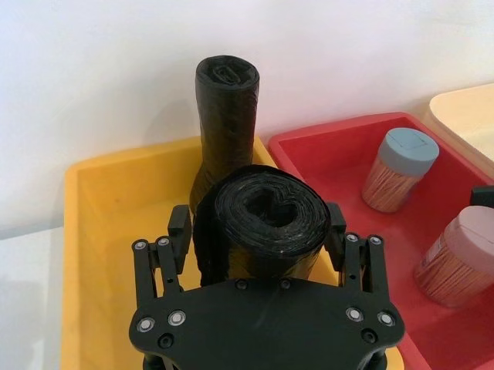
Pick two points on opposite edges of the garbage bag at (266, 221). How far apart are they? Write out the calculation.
Physical size ≈ 6.4 cm
Edge pixels: (194, 227), (329, 217)
Size in the image = √((329 - 194)² + (227 - 217)²) = 135 px
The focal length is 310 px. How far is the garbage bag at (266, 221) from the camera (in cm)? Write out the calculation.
Depth = focal length × physical size / size in the image = 310 × 6.4 / 135 = 14.7 cm
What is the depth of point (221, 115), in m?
0.214
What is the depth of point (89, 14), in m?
0.207
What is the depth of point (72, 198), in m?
0.260
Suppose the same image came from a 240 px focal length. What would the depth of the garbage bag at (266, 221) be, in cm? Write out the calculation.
Depth = focal length × physical size / size in the image = 240 × 6.4 / 135 = 11.4 cm
